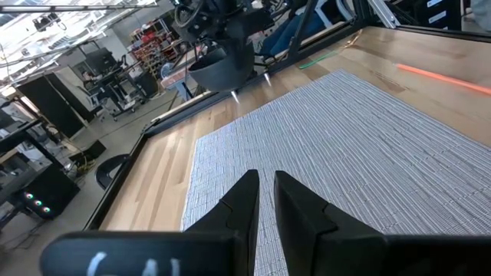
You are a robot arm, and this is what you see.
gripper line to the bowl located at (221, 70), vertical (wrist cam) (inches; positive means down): -0.8
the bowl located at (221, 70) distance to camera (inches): 17.9
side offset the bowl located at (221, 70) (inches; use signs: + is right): -2.3
